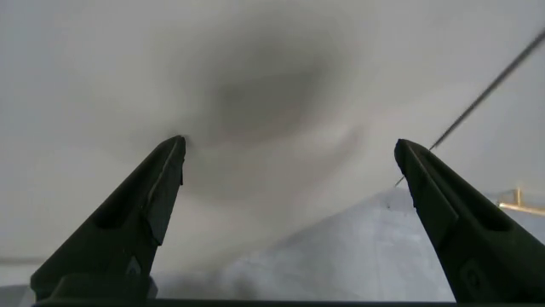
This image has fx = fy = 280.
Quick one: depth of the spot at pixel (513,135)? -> 31.8 cm
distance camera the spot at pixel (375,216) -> 64.6 cm
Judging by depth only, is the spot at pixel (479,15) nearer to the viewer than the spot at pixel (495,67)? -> Yep
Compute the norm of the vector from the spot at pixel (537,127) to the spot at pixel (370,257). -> 41.8 cm
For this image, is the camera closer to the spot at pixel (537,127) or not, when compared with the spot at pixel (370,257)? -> Yep
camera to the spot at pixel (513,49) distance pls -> 21.3 cm
